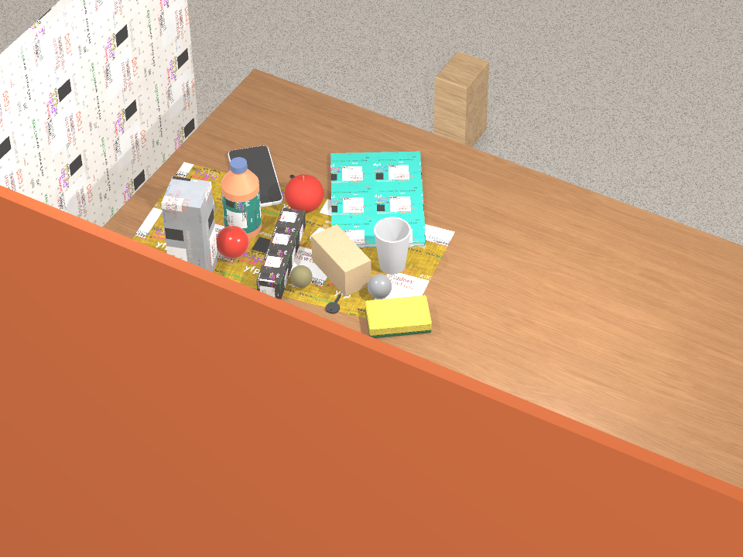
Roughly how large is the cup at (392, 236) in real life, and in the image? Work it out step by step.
Real size ≈ 10.1 cm
Endpoints: (392, 216), (392, 274)
Size in pixels = 274 − 216 = 58 px
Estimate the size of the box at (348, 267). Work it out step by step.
Real size ≈ 12.6 cm
Endpoints: (317, 233), (365, 286)
Size in pixels = √((365 − 317)² + (286 − 233)²) = 72 px
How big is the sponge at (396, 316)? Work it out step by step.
Real size ≈ 10.8 cm
Endpoints: (367, 319), (429, 313)
Size in pixels = √((429 − 367)² + (319 − 313)²) = 62 px
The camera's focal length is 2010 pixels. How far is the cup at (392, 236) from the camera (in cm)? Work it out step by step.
Distance from the camera = focal length × real size / size in pixels = 2010 × 10.1 / 58 = 350.0 cm
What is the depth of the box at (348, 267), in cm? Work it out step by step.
Distance from the camera = focal length × real size / size in pixels = 2010 × 12.6 / 72 = 351.8 cm
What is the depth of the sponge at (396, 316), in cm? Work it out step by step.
Distance from the camera = focal length × real size / size in pixels = 2010 × 10.8 / 62 = 350.1 cm
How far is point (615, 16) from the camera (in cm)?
561.0
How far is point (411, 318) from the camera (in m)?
3.449
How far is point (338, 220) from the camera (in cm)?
364.6
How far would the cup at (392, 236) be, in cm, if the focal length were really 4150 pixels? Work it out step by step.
Distance from the camera = focal length × real size / size in pixels = 4150 × 10.1 / 58 = 722.7 cm
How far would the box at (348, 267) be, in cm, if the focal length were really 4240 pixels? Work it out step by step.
Distance from the camera = focal length × real size / size in pixels = 4240 × 12.6 / 72 = 742.0 cm
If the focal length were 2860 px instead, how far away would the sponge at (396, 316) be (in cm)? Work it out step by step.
Distance from the camera = focal length × real size / size in pixels = 2860 × 10.8 / 62 = 498.2 cm
